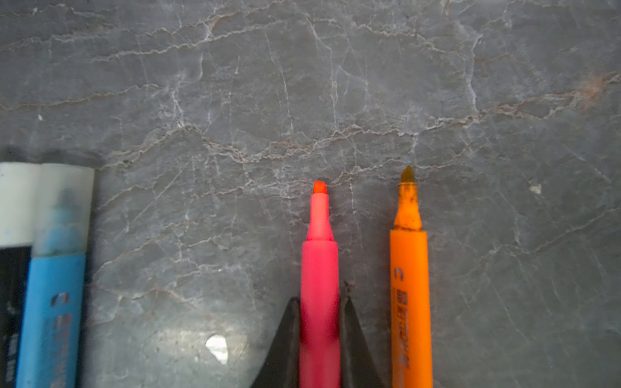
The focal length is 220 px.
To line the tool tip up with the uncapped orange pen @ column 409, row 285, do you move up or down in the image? The answer is up.
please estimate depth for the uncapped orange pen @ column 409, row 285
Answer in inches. Roughly 3.4 inches.
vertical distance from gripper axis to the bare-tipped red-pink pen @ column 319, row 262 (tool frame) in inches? That's 1.0 inches up, gripper frame.
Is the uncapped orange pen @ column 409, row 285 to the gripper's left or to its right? Hmm, right.
